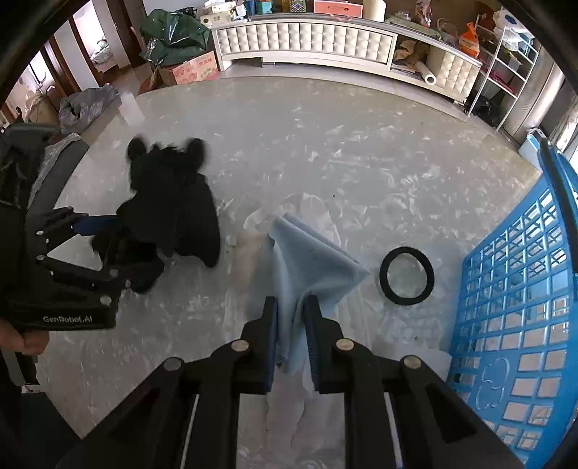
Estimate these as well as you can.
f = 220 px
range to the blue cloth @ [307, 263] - 5 inches.
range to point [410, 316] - 5 inches.
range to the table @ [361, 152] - 8 inches.
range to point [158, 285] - 6 inches.
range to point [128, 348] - 5 inches.
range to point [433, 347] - 5 inches.
